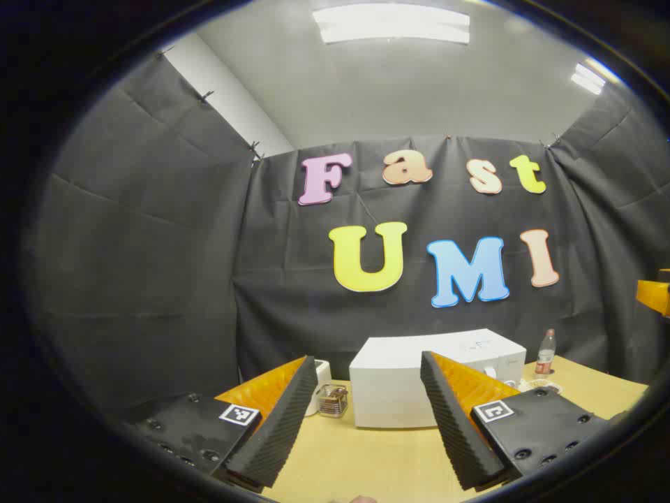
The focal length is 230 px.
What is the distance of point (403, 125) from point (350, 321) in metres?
2.42

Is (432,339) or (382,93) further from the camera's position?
(382,93)

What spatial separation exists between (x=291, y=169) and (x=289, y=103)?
1.53 meters

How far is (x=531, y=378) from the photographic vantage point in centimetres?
43.8

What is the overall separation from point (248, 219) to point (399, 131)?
2.13m

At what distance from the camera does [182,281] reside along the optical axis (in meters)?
0.75

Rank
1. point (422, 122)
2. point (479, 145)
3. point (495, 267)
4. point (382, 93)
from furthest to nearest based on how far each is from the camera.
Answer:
1. point (422, 122)
2. point (382, 93)
3. point (479, 145)
4. point (495, 267)

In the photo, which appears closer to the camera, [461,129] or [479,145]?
[479,145]

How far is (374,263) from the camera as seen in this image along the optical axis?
952 mm

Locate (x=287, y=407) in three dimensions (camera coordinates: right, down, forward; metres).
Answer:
(-0.026, 0.082, 0.079)

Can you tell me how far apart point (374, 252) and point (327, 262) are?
0.702 ft

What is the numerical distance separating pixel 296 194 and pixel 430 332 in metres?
1.02

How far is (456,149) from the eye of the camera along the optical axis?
102.6 cm

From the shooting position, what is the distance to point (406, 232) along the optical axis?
37.85 inches

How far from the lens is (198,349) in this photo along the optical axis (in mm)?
721

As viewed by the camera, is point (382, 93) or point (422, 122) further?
point (422, 122)

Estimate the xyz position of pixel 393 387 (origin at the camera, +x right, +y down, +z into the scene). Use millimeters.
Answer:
(127, 371, 429)

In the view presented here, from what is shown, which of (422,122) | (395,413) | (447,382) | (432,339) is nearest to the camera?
(447,382)

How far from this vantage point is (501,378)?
1.097 ft

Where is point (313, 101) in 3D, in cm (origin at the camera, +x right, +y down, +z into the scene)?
(-31.2, -185.3, 192.2)

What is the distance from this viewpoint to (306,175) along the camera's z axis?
1.21 m

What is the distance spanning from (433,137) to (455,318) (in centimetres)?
113.8

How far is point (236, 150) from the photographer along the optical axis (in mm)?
1112
